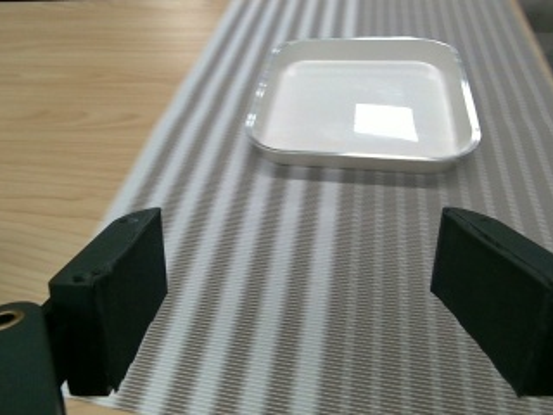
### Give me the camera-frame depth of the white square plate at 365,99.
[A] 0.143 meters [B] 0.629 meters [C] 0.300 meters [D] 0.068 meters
C

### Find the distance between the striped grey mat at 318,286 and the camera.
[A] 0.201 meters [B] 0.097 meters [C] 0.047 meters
A

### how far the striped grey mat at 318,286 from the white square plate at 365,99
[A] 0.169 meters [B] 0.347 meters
A

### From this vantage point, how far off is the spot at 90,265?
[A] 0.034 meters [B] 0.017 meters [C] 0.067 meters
C

